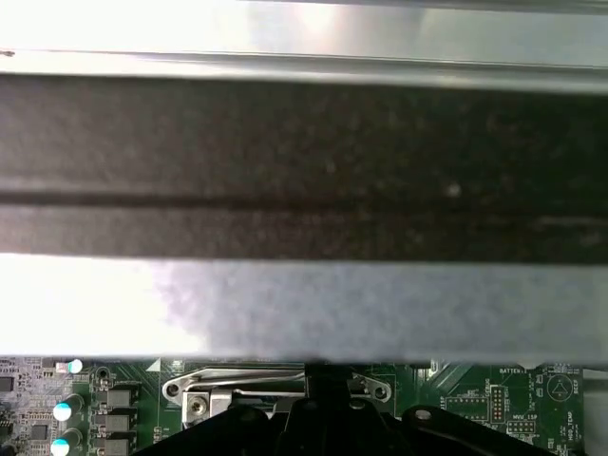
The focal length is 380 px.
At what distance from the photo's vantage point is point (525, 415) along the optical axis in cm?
17.3

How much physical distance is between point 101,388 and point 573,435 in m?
0.218

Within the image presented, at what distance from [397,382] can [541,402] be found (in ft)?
0.225

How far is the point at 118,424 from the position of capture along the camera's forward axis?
160 millimetres

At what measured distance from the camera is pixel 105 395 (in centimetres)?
16.7

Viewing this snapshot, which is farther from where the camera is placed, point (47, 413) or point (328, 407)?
point (47, 413)

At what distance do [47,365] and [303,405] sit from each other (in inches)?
5.13

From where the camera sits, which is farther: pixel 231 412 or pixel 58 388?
pixel 58 388

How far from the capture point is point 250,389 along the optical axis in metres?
0.167

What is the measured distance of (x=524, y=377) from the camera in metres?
0.174

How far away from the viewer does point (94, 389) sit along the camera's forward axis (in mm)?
167

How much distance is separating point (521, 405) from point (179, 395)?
157 millimetres

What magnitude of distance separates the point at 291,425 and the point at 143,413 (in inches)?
4.24

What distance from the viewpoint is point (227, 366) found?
164mm

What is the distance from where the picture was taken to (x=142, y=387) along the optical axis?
168mm

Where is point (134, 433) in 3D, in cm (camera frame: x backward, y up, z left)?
(-16.6, -9.0, 7.6)

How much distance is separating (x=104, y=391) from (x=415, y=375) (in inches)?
5.57

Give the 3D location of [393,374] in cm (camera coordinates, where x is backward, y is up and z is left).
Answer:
(-17.2, -6.5, -4.1)

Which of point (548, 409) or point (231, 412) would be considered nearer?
point (231, 412)

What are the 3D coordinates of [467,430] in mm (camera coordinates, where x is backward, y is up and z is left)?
(-93, -49, -41)

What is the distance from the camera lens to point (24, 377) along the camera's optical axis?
6.57 inches
